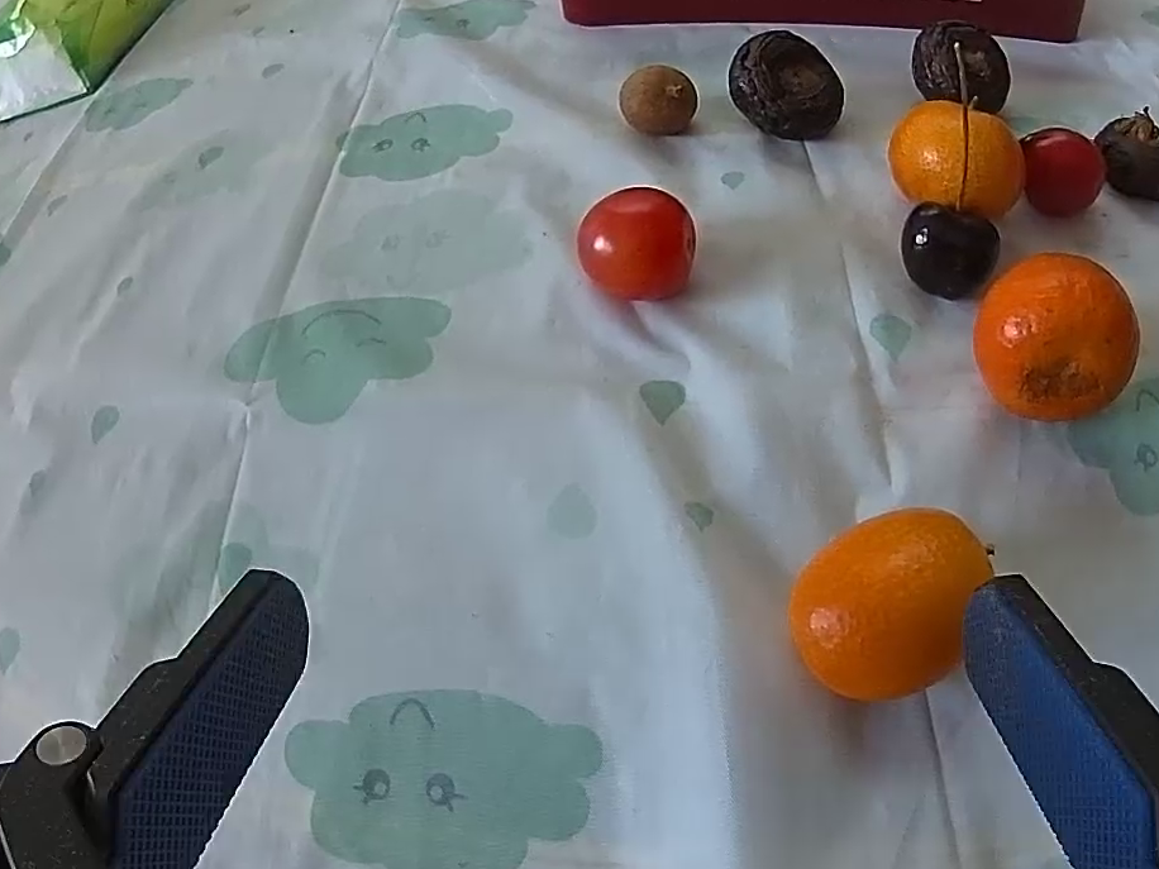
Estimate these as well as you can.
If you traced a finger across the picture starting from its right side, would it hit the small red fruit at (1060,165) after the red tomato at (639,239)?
No.
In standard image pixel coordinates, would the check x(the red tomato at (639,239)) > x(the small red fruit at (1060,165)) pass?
No.
